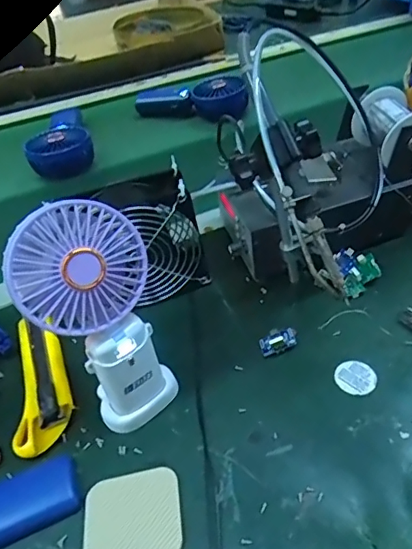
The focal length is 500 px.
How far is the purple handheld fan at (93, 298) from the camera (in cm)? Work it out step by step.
Edges: (29, 213), (172, 401)
Physical span across the view ≈ 17.3 cm
Apparent span = √((172 - 29)² + (401 - 213)²) = 236 px
Distance from the camera = focal length × physical span / apparent span = 500 × 17.3 / 236 = 36.7 cm
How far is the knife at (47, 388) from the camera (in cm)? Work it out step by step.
Edges: (35, 326), (28, 459)
Physical span across the view ≈ 11.4 cm
Apparent span = √((35 - 28)² + (459 - 326)²) = 133 px
Distance from the camera = focal length × physical span / apparent span = 500 × 11.4 / 133 = 42.9 cm
